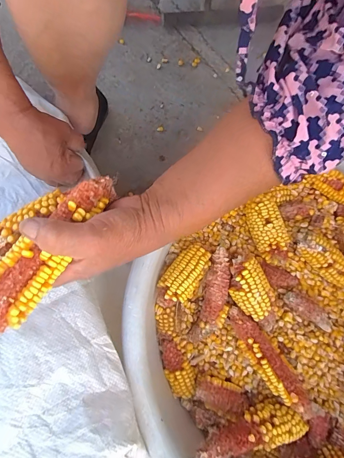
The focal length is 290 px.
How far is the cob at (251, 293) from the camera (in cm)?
36.4
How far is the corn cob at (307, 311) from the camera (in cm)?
37.8
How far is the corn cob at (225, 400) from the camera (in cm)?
37.9
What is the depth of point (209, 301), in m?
0.371
